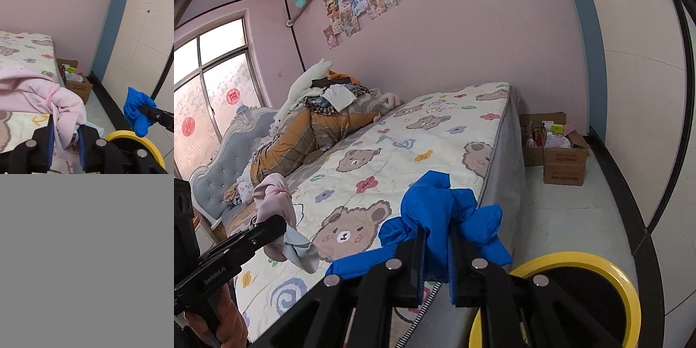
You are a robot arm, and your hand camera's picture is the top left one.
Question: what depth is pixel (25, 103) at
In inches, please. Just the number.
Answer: 4.8

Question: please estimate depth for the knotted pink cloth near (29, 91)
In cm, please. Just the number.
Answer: 11.7

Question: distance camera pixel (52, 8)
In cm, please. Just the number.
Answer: 137.6

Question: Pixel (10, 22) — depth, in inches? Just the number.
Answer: 50.9

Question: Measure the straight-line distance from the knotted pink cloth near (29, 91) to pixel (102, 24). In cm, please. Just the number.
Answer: 178.6

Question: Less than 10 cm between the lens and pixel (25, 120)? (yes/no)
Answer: no

